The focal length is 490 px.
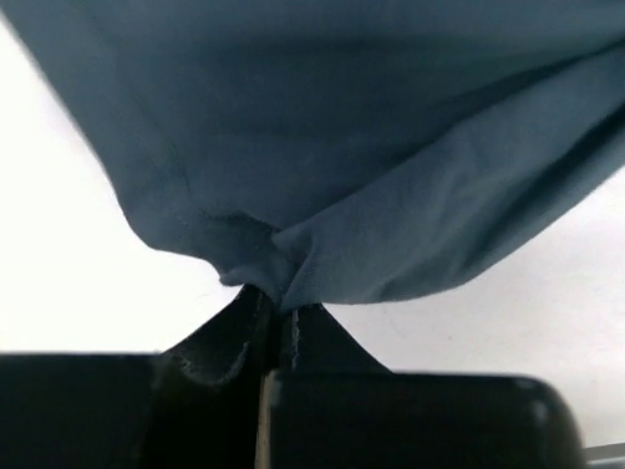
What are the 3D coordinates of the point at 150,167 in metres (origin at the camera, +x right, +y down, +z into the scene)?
(-0.052, -0.022, 0.155)

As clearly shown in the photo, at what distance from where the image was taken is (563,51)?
13.7 cm

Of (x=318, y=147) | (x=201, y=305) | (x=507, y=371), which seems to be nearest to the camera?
(x=318, y=147)

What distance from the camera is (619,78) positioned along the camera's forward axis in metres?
0.140

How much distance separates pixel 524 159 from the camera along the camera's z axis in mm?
150

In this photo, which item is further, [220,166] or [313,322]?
[220,166]

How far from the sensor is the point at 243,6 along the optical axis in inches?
4.97

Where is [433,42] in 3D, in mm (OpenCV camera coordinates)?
(34, -53, 133)

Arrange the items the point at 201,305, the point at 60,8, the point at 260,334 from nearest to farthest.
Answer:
the point at 260,334 < the point at 60,8 < the point at 201,305

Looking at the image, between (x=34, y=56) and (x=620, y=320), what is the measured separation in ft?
0.798

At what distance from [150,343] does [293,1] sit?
148 millimetres

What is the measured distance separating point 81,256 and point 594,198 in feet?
0.604

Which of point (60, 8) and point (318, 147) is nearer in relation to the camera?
point (60, 8)

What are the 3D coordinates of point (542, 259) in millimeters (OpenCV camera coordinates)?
(89, 10, 188)

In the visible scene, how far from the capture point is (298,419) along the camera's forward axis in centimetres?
3.1

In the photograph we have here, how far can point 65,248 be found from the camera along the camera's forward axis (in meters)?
0.171

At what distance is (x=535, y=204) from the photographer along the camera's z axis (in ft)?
0.532

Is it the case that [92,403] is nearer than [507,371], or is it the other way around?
[92,403]

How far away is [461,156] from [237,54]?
0.240ft

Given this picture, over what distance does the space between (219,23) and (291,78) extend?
0.083 ft

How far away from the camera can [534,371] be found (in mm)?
232

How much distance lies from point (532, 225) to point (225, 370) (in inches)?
5.17

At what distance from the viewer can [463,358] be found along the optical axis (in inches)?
8.80
